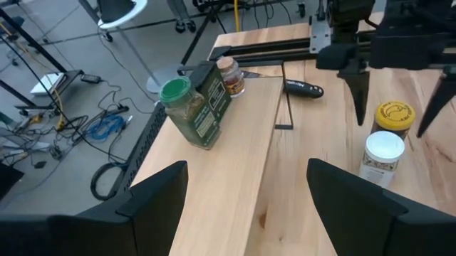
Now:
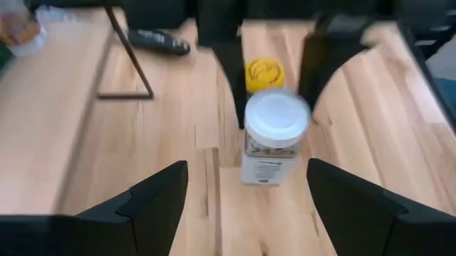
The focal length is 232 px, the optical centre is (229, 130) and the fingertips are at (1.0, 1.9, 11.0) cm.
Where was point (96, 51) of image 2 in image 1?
[276, 94]
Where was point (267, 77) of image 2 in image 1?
[398, 116]
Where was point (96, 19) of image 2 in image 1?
[274, 74]
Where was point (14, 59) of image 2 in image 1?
[231, 101]
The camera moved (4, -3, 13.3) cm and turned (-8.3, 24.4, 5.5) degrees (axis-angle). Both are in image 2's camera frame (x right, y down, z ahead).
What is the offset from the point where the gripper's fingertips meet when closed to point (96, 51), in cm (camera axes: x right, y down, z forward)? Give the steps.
In image 1: (276, 94)
Lens distortion: small
Corrected for the turn = (276, 94) rotated by (8.3, -24.4, -5.5) degrees = (170, 58)
Shift in x = 170 − 96 = 74 px
Pixels from centre = 170 − 229 = -59 px
Depth = (focal length × move right − pixels from centre × move ahead) / shift = (232 × 4 − (-59) × 13.3) / 74 = (928 − (-784.7)) / 74 = 1712.7 / 74 = 23.1 cm
Right of the camera ≈ -13.5 cm
Down from the camera ≈ -8.0 cm
Offset = (right, down, depth) − fingertips = (-13.5, -8.0, 23.1) − (1.0, 1.9, 11.0) = (-14.5, -9.9, 12.1) cm
If I closed now, would that point be between the fingertips? no
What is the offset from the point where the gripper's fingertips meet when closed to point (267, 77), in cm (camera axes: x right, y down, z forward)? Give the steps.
In image 1: (398, 116)
Lens distortion: small
Corrected for the turn = (398, 116) rotated by (8.3, -24.4, -5.5) degrees = (276, 77)
Shift in x = 276 − 267 = 9 px, too small to triangulate
Estimated depth ≈ 26.1 cm
Right of the camera = (x − centre x) × depth / focal length = (267 − 229) × 26.1 / 232 = 4.3 cm
Down from the camera = (y − centre y) × depth / focal length = (77 − 130) × 26.1 / 232 = -6.0 cm
Offset = (right, down, depth) − fingertips = (4.3, -6.0, 26.1) − (1.0, 1.9, 11.0) = (3.3, -7.9, 15.1) cm
If I closed now, would that point be between the fingertips? no
